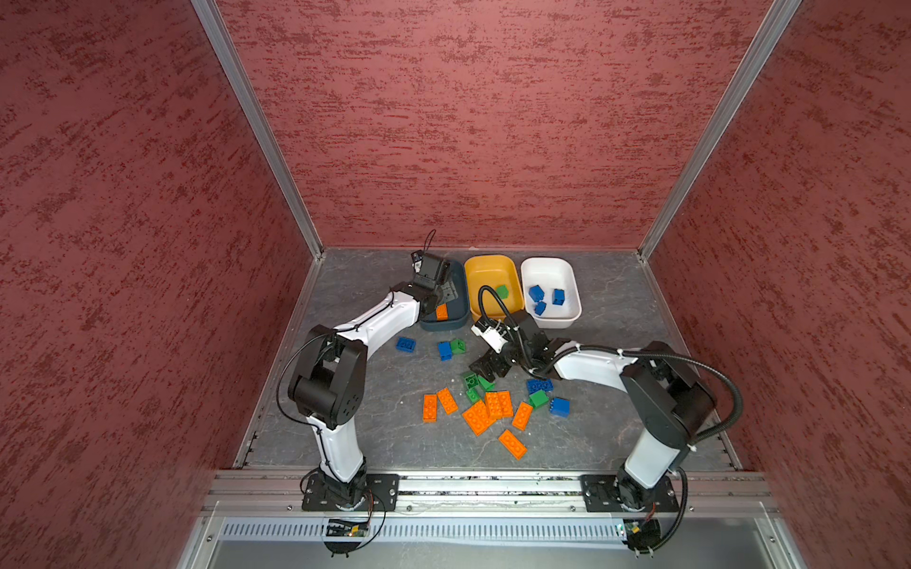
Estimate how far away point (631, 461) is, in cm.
64.2
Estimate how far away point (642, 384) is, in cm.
48.2
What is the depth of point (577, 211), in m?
1.13
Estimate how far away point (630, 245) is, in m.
1.27
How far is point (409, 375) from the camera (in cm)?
94.5
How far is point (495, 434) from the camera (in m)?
0.84
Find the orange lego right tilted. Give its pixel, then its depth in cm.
(522, 416), 86.6 cm
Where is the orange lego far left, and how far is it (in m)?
(429, 411), 0.865 m
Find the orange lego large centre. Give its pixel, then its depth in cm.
(478, 417), 86.3 cm
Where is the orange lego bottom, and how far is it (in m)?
(515, 447), 0.818 m
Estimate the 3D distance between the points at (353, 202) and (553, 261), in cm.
67.7
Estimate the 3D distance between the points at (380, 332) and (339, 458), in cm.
23.5
